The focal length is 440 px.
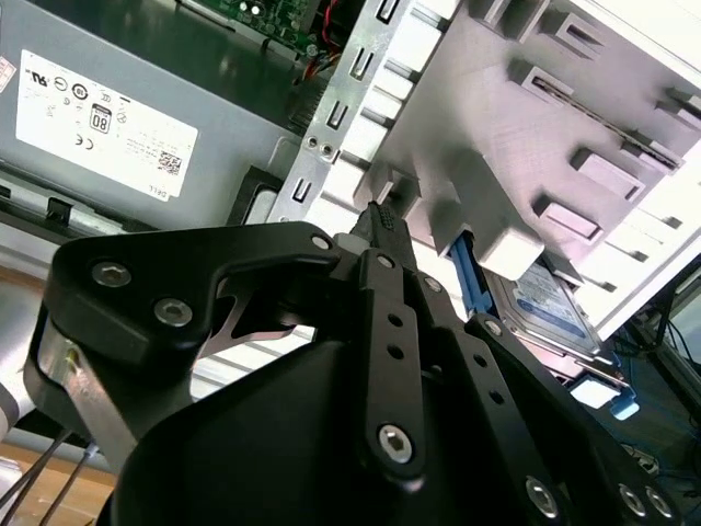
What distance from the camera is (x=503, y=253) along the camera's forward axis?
0.782ft

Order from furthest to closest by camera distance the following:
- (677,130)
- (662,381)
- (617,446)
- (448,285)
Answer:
(662,381), (448,285), (677,130), (617,446)

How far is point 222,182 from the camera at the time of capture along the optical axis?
0.684ft

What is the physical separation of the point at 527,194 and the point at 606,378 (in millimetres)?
160

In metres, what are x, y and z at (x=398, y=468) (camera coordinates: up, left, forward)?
(-0.030, -0.007, 0.062)

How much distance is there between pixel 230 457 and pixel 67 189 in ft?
0.67

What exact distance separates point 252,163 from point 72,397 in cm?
14.2

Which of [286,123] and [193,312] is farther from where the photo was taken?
[286,123]

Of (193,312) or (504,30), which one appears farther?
(504,30)

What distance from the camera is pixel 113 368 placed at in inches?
2.92

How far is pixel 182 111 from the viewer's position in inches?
7.55

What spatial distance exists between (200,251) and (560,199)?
34.7 cm

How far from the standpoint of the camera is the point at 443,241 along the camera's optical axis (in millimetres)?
361

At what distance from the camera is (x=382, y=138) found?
1.156 ft

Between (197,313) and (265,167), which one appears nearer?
(197,313)

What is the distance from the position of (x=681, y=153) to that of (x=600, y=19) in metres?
0.13

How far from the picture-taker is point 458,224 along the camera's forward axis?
1.146 ft

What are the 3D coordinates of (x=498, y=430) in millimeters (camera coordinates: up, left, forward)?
(-30, -27, 76)

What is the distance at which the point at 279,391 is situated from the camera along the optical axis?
0.245 ft

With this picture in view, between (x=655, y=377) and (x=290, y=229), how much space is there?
1.90m

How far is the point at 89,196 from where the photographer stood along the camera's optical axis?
21.5cm

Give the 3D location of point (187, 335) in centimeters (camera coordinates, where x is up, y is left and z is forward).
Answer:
(-1.3, 2.7, 7.4)

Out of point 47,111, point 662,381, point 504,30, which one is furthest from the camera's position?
point 662,381
